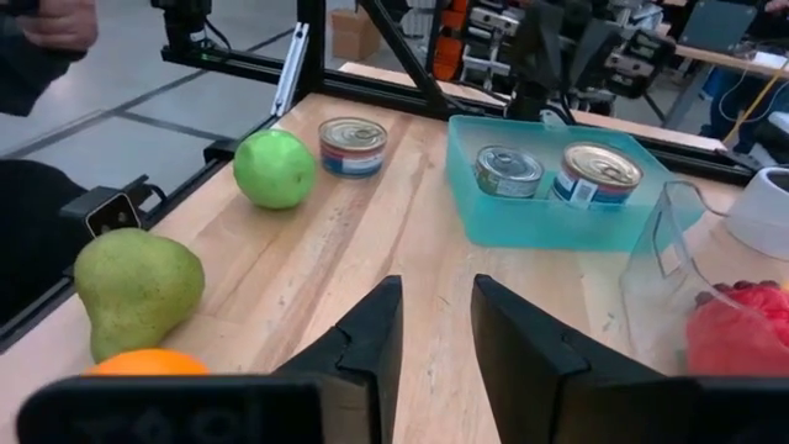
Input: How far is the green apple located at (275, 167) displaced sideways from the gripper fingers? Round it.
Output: Left by 13cm.
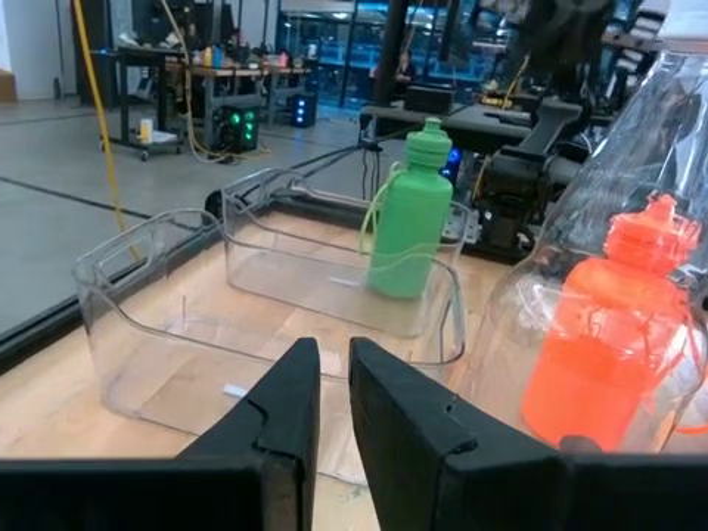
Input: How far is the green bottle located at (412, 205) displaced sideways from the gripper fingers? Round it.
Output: Right by 12cm.
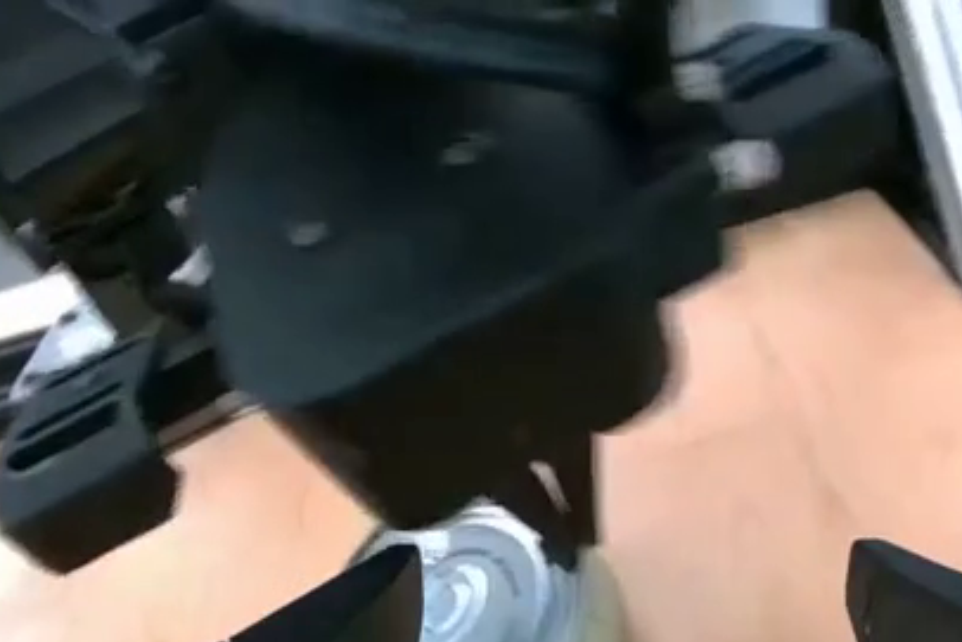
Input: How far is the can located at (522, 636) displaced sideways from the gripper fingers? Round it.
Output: Left by 2cm.
